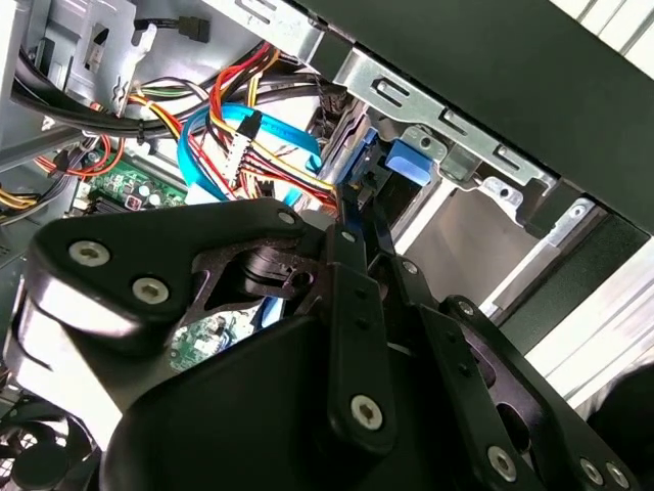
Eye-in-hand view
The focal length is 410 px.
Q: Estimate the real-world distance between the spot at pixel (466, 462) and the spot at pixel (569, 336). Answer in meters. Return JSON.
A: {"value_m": 0.370}
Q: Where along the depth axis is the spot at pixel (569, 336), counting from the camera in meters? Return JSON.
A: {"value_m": 0.371}
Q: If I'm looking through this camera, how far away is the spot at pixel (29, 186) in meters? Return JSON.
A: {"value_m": 0.315}
